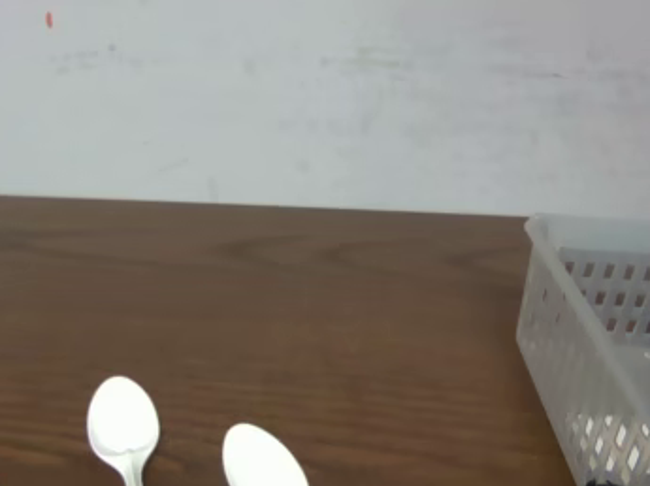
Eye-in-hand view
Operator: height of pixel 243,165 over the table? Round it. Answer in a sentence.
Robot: Relative to the table, the height of pixel 243,165 is 4 cm.
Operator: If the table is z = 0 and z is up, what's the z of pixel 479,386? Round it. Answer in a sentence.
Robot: Relative to the table, the height of pixel 479,386 is 0 cm.
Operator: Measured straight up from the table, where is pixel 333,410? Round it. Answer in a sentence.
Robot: Pixel 333,410 is 0 cm above the table.
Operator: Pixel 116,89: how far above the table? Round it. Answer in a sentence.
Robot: Measured up from the table, pixel 116,89 is at 11 cm.
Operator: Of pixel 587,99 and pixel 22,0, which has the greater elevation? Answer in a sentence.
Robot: The one that's higher is pixel 22,0.
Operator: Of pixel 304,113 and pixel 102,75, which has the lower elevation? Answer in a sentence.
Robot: The one that's lower is pixel 304,113.
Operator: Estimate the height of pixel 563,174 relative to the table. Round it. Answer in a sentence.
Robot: Relative to the table, the height of pixel 563,174 is 5 cm.
